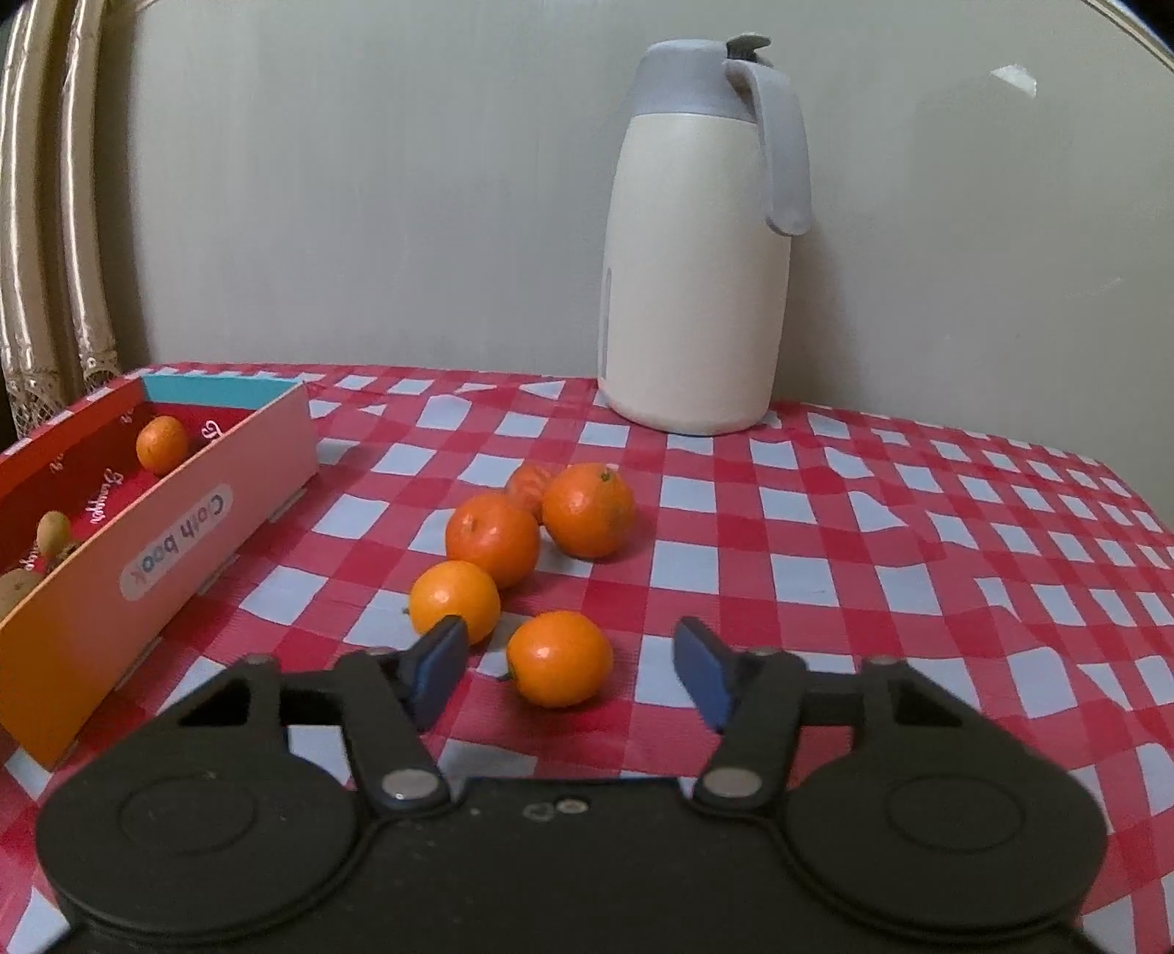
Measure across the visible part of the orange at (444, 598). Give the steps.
True size ≈ 3.2 cm
Opposite edges: (410, 592), (500, 609)
Size in pixels = √((500 - 410)² + (609 - 592)²) = 92 px
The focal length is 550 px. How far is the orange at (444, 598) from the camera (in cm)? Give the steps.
Distance = focal length × true size / size in pixels = 550 × 3.2 / 92 = 19.1 cm
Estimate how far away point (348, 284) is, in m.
0.479
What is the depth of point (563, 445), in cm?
33.6
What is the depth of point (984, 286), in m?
0.363
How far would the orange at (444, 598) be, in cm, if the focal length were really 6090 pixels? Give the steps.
Distance = focal length × true size / size in pixels = 6090 × 3.2 / 92 = 211.8 cm
